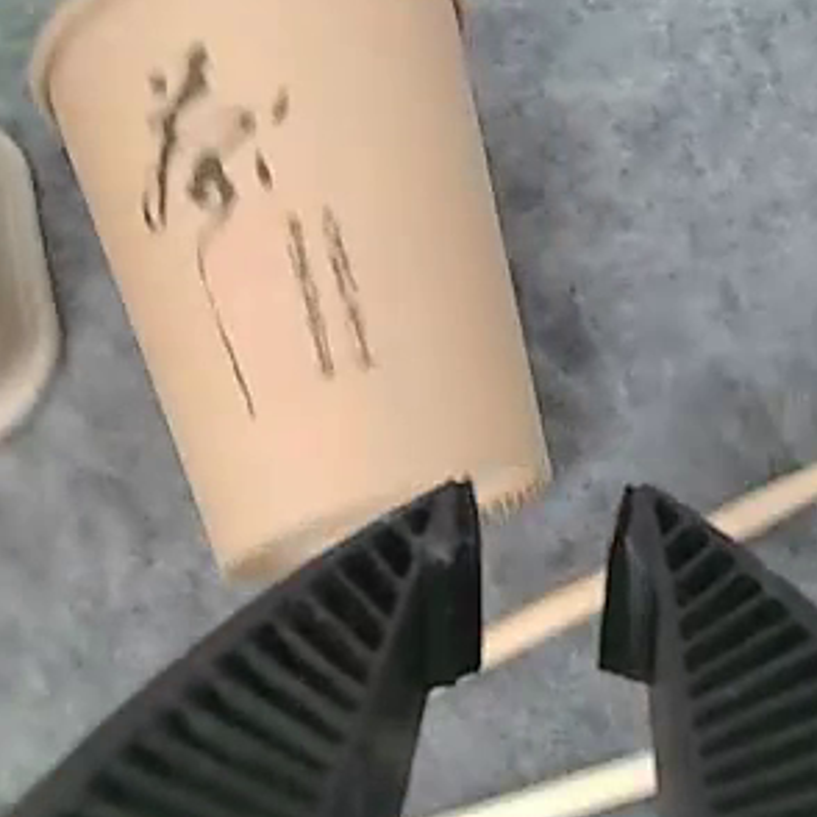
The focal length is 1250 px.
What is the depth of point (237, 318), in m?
0.173
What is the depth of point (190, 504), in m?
0.222
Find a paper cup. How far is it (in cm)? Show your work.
Location: (251, 81)
Edge pixels: (121, 282), (486, 177)
Size in the image = sqrt((486 - 121)^2 + (282 - 177)^2) = 380 px
Physical size: about 5.7 cm
Distance from the camera = focal length * physical size / size in the image = 1250 * 5.7 / 380 = 18.8 cm
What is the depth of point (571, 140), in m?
0.240
